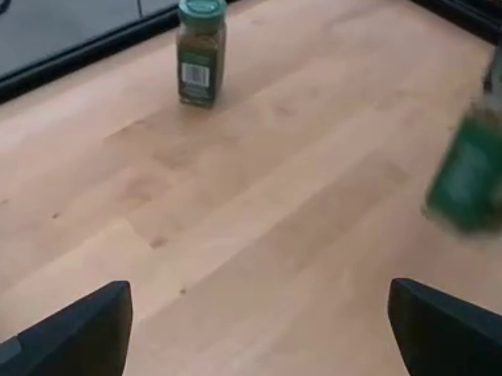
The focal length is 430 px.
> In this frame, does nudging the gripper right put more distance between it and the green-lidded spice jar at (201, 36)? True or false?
True
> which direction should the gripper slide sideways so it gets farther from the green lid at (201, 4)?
right
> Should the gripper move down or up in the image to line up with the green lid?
up
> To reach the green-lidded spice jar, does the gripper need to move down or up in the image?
up
